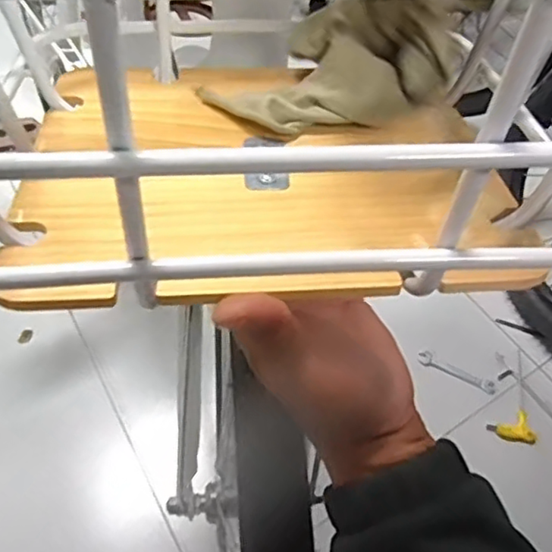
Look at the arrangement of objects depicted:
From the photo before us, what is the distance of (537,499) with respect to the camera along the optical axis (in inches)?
35.68

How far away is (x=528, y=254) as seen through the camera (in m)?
0.239

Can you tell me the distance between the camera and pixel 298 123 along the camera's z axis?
1.113ft

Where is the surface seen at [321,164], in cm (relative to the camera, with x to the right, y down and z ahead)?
(1.4, -3.6, 18.4)

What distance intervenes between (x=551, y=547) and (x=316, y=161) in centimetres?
87.1

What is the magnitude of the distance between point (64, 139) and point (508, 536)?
0.989 ft

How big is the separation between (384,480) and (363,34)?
0.790 feet

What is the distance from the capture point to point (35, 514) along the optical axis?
93.9 cm

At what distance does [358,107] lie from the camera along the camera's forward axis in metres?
0.339

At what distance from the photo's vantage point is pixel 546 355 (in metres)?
1.015

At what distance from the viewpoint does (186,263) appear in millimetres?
224

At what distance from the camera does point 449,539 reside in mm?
294

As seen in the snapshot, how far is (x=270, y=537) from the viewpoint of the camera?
39.2cm

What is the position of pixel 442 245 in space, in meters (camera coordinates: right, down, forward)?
(0.064, -0.014, 0.234)

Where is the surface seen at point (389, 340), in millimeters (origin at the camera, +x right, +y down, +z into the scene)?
(63, 32, 349)

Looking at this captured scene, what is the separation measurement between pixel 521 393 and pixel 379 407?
0.772 metres
